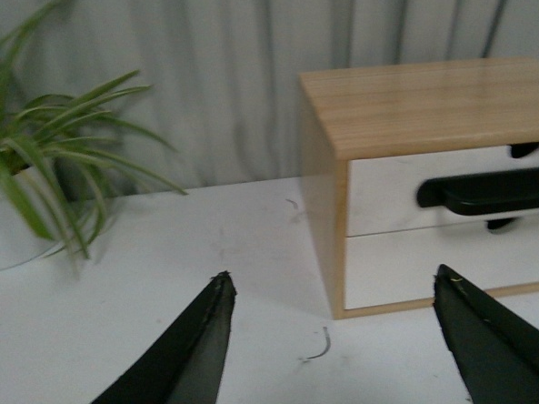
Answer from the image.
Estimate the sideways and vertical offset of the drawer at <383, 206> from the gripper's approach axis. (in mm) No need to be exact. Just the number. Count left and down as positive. (-74, 104)
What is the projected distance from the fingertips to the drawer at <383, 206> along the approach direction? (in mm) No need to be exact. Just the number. 196
